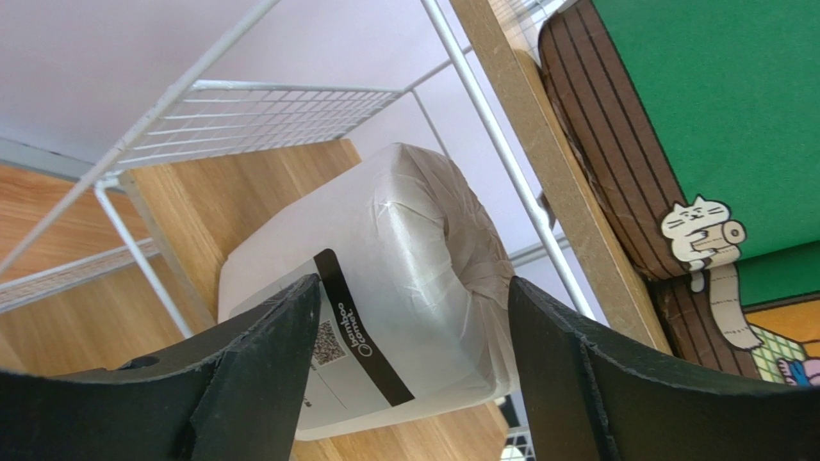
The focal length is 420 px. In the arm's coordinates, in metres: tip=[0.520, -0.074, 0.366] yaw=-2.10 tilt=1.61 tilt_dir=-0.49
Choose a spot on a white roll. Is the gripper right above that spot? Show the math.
White roll: at (403, 241)
Where the gripper would land: (413, 287)
Error right in the image ≈ -0.022 m
Error up in the image ≈ 0.000 m
Image right, in the arm's axes = (cos(yaw), sin(yaw)) = (cos(-2.10), sin(-2.10)) = (-0.505, -0.863)
Image up, in the arm's axes = (-sin(yaw), cos(yaw)) = (0.863, -0.505)
Move = error right × image right + error up × image up = -0.022 × (-0.505, -0.863) + 0.000 × (0.863, -0.505) = (0.011, 0.019) m
Goal = tip + move = (0.520, -0.074) + (0.011, 0.019) = (0.531, -0.055) m
Distance to move = √(0.011² + 0.019²) = 0.022 m
Lined up (within 0.02 m)? 0.022 ≥ 0.02, so no
